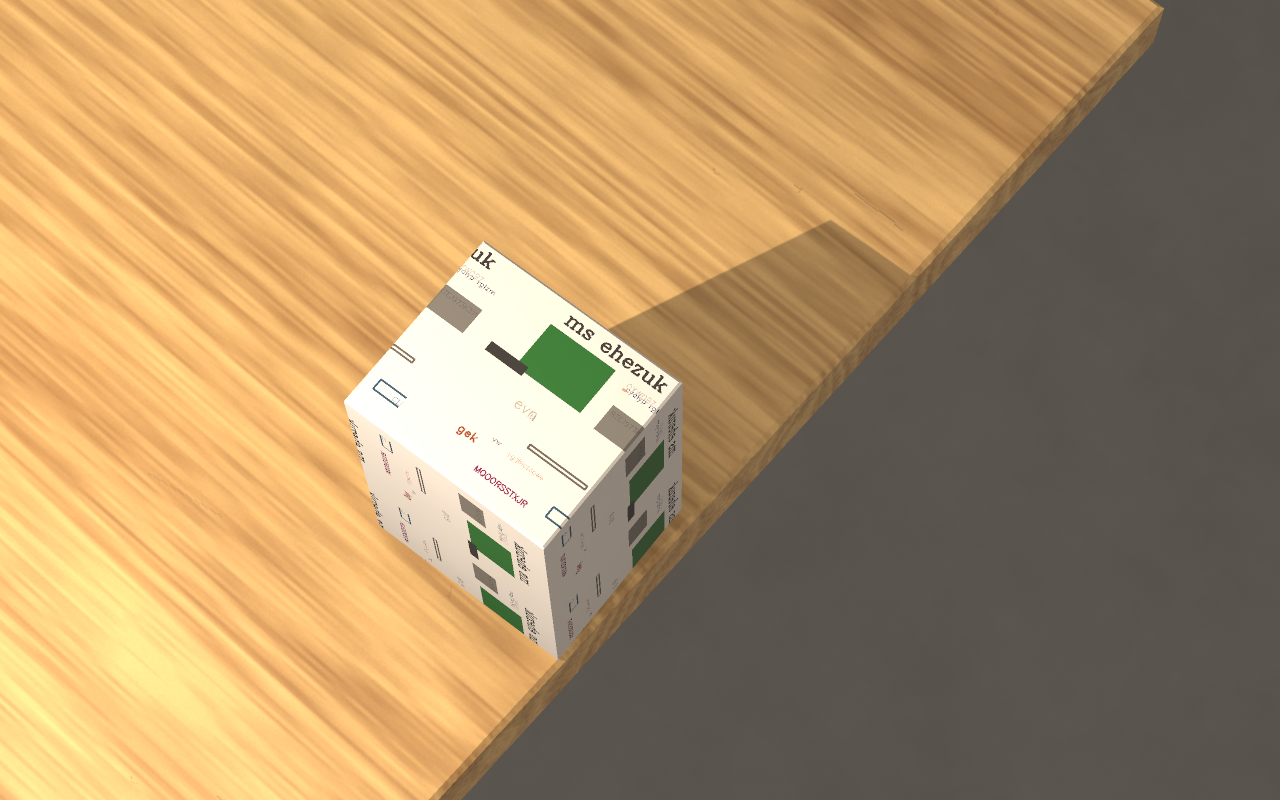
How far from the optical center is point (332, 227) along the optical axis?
3.363 feet

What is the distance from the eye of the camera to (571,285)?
3.333 feet

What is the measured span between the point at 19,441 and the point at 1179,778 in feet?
2.965

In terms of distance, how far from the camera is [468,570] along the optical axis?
37.32 inches

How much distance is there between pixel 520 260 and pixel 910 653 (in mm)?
767

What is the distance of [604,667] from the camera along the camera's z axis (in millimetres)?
1731

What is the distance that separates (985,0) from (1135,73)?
33.09 inches

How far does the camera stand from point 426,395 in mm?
877

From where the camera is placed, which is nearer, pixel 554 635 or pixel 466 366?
pixel 466 366

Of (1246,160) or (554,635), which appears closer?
(554,635)

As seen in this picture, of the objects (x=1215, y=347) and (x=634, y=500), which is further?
(x=1215, y=347)

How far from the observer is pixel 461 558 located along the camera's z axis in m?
0.941

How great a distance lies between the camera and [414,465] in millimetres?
882

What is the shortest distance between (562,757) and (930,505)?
270mm

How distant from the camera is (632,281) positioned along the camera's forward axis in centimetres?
101.6

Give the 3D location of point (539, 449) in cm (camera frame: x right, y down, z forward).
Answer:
(-3.0, 1.5, 87.0)

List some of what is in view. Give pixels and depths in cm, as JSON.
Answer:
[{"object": "box", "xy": [520, 448], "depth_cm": 87.0}]

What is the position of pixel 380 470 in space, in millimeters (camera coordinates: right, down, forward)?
(-81, 22, 918)
